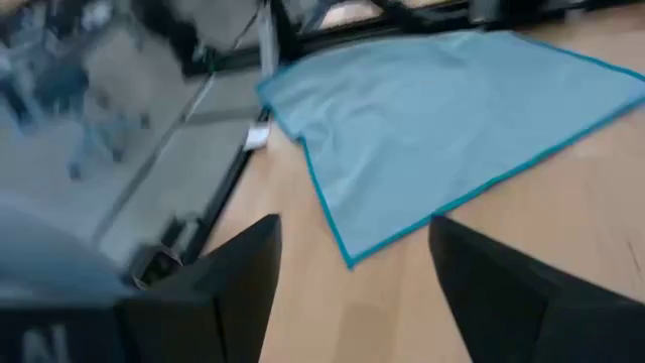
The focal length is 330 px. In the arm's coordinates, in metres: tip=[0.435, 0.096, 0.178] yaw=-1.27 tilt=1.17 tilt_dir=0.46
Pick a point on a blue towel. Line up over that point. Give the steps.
Blue towel: at (421, 116)
Spot straight below the gripper: below the picture
Offset right in the picture ≈ 0.057 m
Offset up in the picture ≈ 0.278 m
Picture right, in the arm's axes = (cos(yaw), sin(yaw)) = (cos(-1.27), sin(-1.27)) = (0.296, -0.955)
Picture up, in the arm's axes = (-sin(yaw), cos(yaw)) = (0.955, 0.296)
Move = offset right · picture right + offset up · picture up = 0.057 · (0.296, -0.955) + 0.278 · (0.955, 0.296) = (0.282, 0.028) m
Target = tip + move = (0.435, 0.096) + (0.282, 0.028) = (0.717, 0.124) m
Distance to move = √(0.282² + 0.028²) = 0.283 m
Already lined up (within 0.02 m)? 0.283 ≥ 0.02, so no
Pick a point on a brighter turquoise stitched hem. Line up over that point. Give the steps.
Brighter turquoise stitched hem: at (353, 261)
Spot straight below the gripper: below the picture
Offset right in the picture ≈ -0.044 m
Offset up in the picture ≈ 0.097 m
Picture right, in the arm's axes = (cos(yaw), sin(yaw)) = (cos(-1.27), sin(-1.27)) = (0.296, -0.955)
Picture up, in the arm's axes = (-sin(yaw), cos(yaw)) = (0.955, 0.296)
Move = offset right · picture right + offset up · picture up = -0.044 · (0.296, -0.955) + 0.097 · (0.955, 0.296) = (0.080, 0.071) m
Target = tip + move = (0.435, 0.096) + (0.080, 0.071) = (0.515, 0.167) m
Distance to move = √(0.080² + 0.071²) = 0.107 m
Already lined up (within 0.02 m)? 0.107 ≥ 0.02, so no
